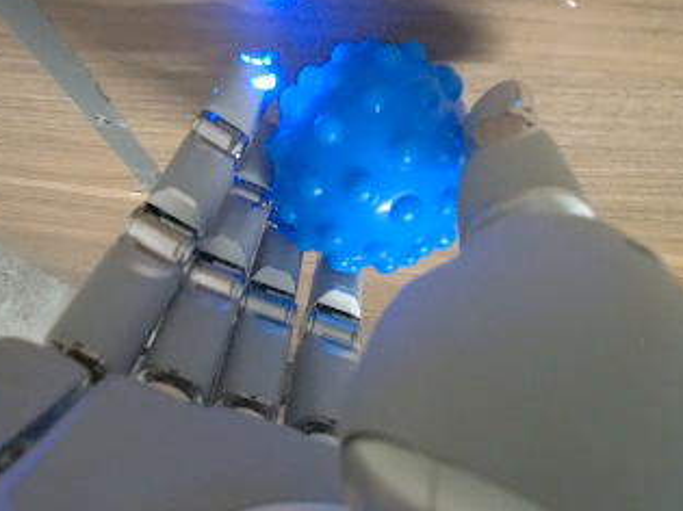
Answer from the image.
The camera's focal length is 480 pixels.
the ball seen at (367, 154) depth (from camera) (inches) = 5
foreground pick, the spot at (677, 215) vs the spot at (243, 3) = spot at (243, 3)
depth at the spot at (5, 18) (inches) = 6
